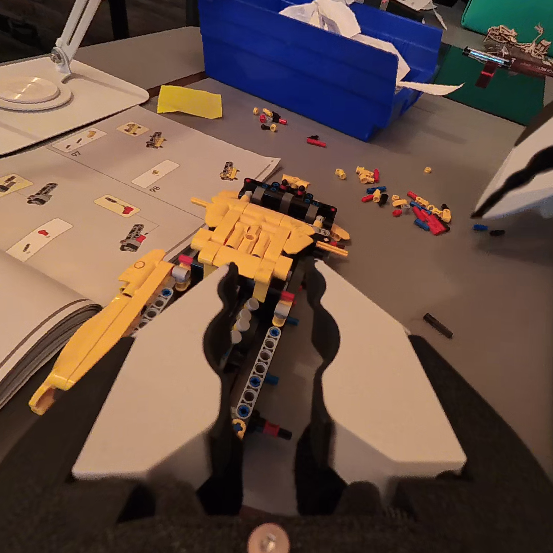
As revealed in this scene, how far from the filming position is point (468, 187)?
43.8cm

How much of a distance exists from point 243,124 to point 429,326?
0.33m

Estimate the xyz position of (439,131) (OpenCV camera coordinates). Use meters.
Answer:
(0.242, -0.214, 0.548)

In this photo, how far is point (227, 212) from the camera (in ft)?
0.73

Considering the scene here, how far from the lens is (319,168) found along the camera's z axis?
413mm

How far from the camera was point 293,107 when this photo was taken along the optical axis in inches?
19.81

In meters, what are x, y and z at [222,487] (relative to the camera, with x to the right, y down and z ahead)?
(-0.027, 0.106, 0.173)

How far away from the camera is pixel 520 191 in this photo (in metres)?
0.31

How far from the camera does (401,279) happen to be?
30.5 cm

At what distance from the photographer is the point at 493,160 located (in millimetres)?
507

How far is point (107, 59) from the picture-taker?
20.82 inches

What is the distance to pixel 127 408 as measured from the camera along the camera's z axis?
7.2 cm

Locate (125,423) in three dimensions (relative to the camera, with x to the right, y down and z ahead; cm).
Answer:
(-3.0, 2.9, 6.9)
